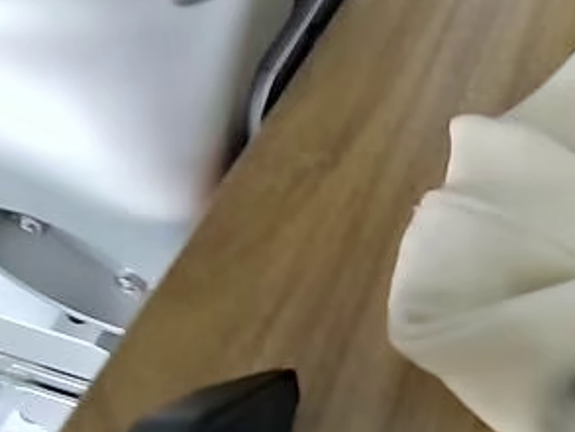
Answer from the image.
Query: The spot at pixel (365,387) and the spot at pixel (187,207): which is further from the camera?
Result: the spot at pixel (187,207)
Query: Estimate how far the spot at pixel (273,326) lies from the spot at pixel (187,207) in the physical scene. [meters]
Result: 0.043 m
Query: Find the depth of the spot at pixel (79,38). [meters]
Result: 0.129 m
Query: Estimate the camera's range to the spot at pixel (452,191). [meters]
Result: 0.115 m
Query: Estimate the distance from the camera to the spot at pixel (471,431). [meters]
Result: 0.093 m
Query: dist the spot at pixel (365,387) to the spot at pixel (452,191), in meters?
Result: 0.042 m
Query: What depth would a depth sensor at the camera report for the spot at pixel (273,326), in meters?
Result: 0.108 m
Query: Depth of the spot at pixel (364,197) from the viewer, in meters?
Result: 0.126 m
